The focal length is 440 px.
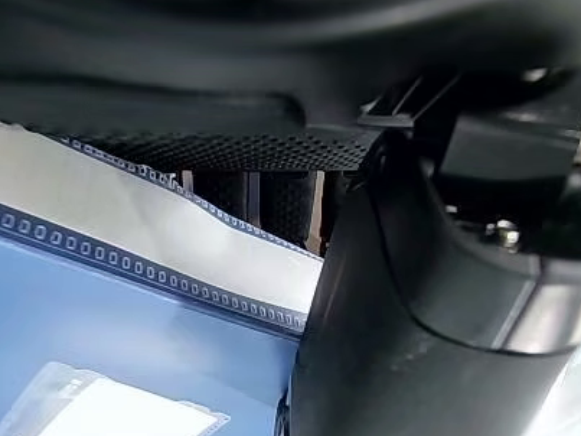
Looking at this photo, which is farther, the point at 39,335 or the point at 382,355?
the point at 39,335

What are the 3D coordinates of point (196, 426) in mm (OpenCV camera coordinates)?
(-24, 53, 105)

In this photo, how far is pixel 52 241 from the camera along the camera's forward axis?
7.5cm

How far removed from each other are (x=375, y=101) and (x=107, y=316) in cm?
6.2

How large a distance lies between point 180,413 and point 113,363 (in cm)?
2.3

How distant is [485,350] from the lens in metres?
0.06

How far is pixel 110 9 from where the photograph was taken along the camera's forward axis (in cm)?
5.2

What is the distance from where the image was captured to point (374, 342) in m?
0.07

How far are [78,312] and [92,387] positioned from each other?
0.092 ft

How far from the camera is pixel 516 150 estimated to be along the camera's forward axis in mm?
61

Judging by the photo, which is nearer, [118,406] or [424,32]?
[424,32]

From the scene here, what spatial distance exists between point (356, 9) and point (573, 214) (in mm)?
39

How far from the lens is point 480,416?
0.07 m

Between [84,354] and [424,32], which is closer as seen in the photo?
[424,32]

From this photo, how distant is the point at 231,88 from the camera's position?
0.199ft

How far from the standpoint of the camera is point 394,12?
0.05 metres

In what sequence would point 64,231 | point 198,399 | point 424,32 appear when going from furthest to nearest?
point 198,399
point 64,231
point 424,32

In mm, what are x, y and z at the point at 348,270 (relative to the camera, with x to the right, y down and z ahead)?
(9, 9, 70)

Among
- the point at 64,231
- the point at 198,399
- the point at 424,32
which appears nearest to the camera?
the point at 424,32

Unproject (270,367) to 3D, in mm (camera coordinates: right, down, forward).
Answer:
(-4, 32, 89)

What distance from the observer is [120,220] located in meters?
0.08
